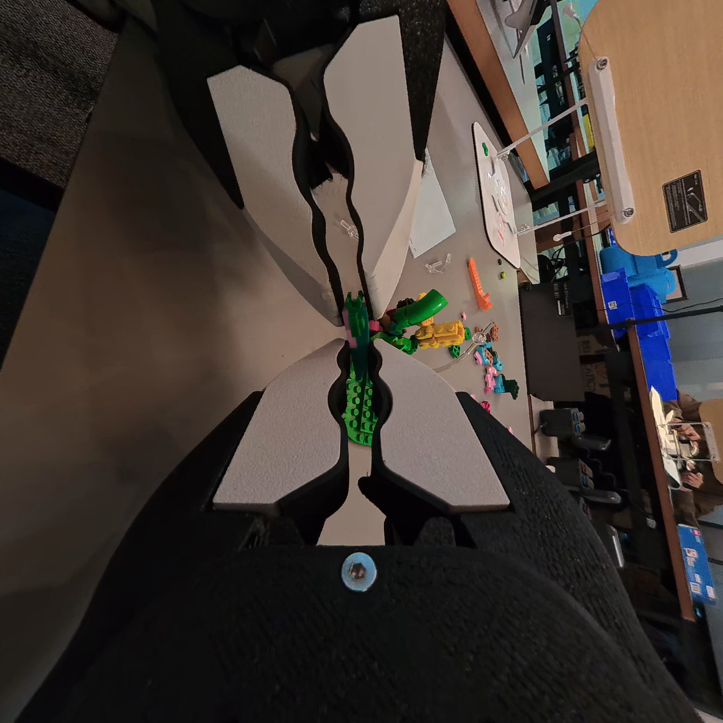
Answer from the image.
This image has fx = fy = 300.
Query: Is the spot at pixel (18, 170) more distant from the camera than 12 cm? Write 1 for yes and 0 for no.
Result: 1
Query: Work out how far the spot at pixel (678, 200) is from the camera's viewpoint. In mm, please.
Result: approximately 426 mm
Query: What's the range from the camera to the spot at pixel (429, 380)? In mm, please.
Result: approximately 101 mm
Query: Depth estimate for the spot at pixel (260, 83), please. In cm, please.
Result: approximately 9.9 cm
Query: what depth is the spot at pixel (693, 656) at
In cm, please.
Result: approximately 249.4 cm
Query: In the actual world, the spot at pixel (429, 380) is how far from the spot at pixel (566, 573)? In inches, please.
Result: approximately 2.3 in
